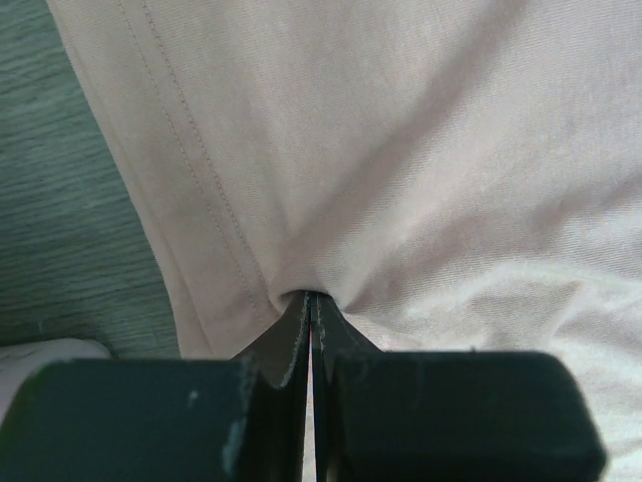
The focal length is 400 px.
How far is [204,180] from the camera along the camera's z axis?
138mm

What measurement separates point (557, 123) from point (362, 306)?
0.295 ft

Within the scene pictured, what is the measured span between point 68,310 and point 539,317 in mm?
191

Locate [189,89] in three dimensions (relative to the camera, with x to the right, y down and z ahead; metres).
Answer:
(-0.043, -0.050, 0.127)

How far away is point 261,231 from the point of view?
0.471 feet

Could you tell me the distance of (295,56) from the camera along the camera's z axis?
0.397 feet

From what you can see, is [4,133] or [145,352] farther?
[145,352]

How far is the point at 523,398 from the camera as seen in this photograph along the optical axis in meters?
0.032

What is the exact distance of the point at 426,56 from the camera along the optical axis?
0.392 feet

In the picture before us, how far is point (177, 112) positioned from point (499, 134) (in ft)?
0.346

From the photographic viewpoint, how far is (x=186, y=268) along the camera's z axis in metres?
0.151

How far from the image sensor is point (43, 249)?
153 millimetres

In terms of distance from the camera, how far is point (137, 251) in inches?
5.92

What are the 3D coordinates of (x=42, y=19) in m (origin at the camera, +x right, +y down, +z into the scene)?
(-0.085, -0.068, 0.119)

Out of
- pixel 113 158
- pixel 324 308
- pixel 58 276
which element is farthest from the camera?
pixel 58 276

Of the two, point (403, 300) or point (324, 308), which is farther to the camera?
point (403, 300)

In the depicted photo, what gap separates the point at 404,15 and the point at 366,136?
36 mm
